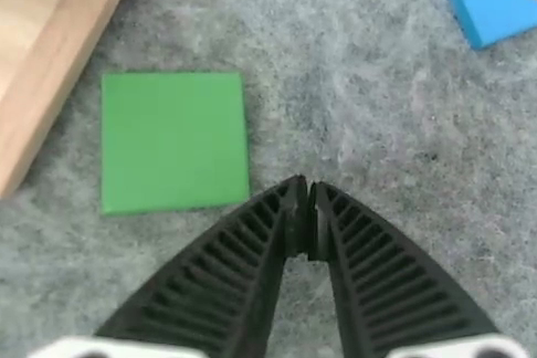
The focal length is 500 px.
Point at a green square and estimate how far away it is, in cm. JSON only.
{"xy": [172, 137], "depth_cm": 13.3}
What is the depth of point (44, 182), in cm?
13.2
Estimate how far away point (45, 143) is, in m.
0.134
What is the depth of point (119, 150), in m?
0.129
